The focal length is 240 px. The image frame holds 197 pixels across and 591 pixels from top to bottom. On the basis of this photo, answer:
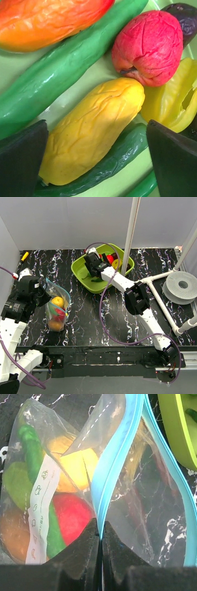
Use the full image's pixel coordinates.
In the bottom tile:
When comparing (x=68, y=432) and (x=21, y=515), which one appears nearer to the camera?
(x=21, y=515)

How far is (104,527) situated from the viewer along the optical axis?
0.13 meters

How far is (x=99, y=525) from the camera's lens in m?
0.12

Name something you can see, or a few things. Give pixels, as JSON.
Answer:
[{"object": "blue-teal zipper", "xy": [111, 456]}, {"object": "white label", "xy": [40, 506]}]

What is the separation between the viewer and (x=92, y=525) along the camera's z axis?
0.13 meters

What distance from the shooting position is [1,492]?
341 mm

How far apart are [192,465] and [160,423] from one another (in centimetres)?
10.4

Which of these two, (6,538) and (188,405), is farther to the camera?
(188,405)

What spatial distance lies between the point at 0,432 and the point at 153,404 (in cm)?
26.3

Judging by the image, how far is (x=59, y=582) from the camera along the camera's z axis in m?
0.04

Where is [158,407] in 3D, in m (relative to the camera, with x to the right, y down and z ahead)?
(0.109, -0.153, 0.427)

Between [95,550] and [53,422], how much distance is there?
0.973 ft

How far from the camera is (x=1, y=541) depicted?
13.67 inches

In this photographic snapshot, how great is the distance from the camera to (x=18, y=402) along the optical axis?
13.61 inches

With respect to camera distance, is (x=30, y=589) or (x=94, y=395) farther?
(x=94, y=395)

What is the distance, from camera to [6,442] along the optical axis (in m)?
0.34

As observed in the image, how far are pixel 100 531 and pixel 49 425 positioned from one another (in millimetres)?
271

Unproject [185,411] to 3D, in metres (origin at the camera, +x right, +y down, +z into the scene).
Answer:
(0.166, -0.154, 0.446)
